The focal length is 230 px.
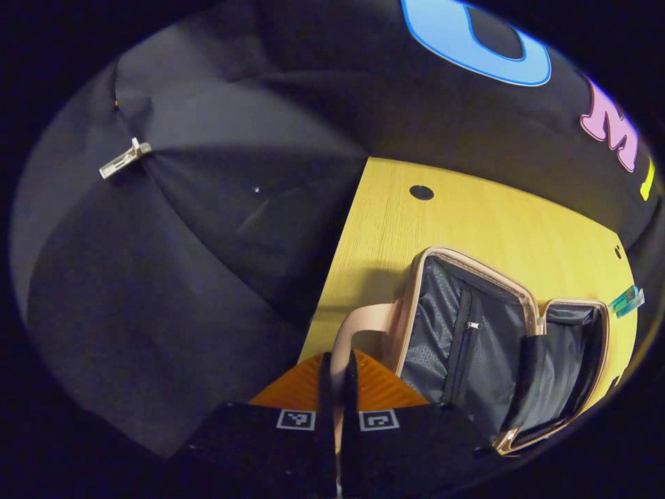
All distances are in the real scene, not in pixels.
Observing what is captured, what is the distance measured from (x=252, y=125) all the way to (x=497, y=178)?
1.924 ft

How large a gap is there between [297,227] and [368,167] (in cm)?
24.6

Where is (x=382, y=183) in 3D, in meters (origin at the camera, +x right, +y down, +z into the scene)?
(0.112, -0.173, 0.486)

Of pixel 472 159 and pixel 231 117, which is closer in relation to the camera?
pixel 231 117

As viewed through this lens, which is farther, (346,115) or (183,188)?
(346,115)

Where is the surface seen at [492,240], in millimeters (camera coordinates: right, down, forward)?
(317, -22, 364)

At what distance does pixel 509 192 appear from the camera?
0.44 m

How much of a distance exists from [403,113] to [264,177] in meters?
0.32

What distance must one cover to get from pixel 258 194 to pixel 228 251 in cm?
14.3

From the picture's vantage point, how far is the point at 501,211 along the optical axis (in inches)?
16.01

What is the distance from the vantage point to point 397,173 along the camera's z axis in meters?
0.51

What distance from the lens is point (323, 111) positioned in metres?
0.38

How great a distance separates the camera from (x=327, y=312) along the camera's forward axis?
1.036 feet

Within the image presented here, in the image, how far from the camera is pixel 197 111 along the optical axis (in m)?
0.26

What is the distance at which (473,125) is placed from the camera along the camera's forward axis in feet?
1.02

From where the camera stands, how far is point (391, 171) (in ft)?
1.68

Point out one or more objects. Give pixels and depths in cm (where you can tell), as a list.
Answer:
- pale pink suitcase [524, 308]
- metal clip [124, 158]
- yellow table [485, 215]: 40.5 cm

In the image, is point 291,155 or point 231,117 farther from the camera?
point 291,155
